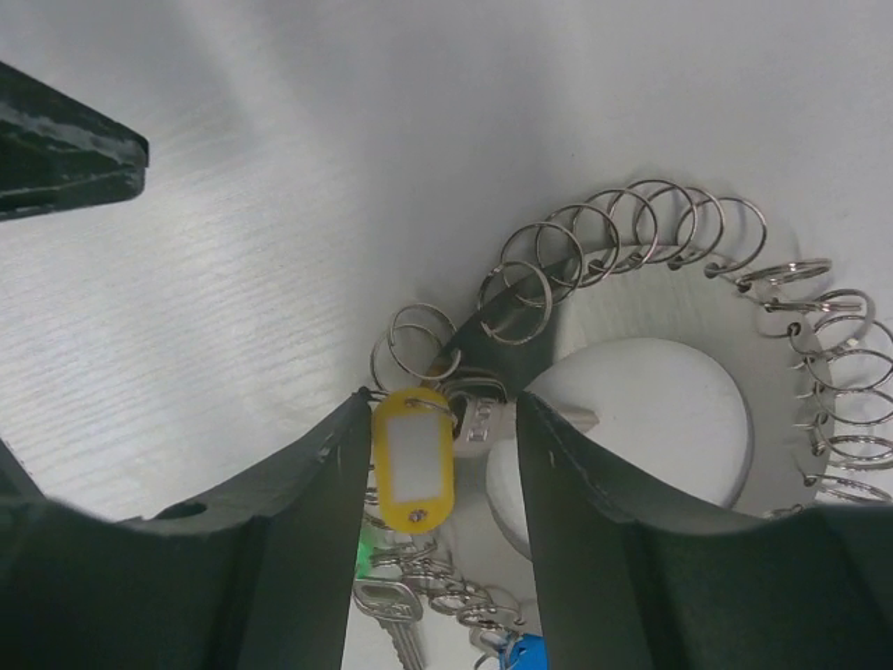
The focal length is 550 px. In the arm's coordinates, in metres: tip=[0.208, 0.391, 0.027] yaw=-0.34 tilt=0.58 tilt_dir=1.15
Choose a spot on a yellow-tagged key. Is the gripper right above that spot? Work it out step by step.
Yellow-tagged key: pixel (413, 419)
Spot straight below the gripper: (443, 405)
Offset right in the image ≈ -0.008 m
Offset up in the image ≈ -0.004 m
Image right, in the arm's axes = (cos(yaw), sin(yaw)) = (cos(-0.34), sin(-0.34)) = (0.943, -0.333)
Image up, in the arm's axes = (-sin(yaw), cos(yaw)) = (0.333, 0.943)
Move = offset right × image right + offset up × image up = -0.008 × (0.943, -0.333) + (-0.004) × (0.333, 0.943) = (-0.009, -0.001) m
Goal = tip + move = (0.208, 0.391) + (-0.009, -0.001) = (0.199, 0.390) m
Length of the move = √((-0.009)² + (-0.001)²) = 0.009 m
Lined up (within 0.02 m)? 0.009 < 0.02, so yes
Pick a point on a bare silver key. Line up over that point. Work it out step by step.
Bare silver key: pixel (392, 603)
Spot straight below the gripper: (443, 405)
Offset right in the image ≈ -0.017 m
Offset up in the image ≈ -0.083 m
Image right, in the arm's axes = (cos(yaw), sin(yaw)) = (cos(-0.34), sin(-0.34)) = (0.943, -0.333)
Image up, in the arm's axes = (-sin(yaw), cos(yaw)) = (0.333, 0.943)
Move = offset right × image right + offset up × image up = -0.017 × (0.943, -0.333) + (-0.083) × (0.333, 0.943) = (-0.044, -0.073) m
Goal = tip + move = (0.208, 0.391) + (-0.044, -0.073) = (0.164, 0.318) m
Length of the move = √((-0.044)² + (-0.073)²) = 0.085 m
Lined up before the move (within 0.02 m)? 0.085 ≥ 0.02, so no
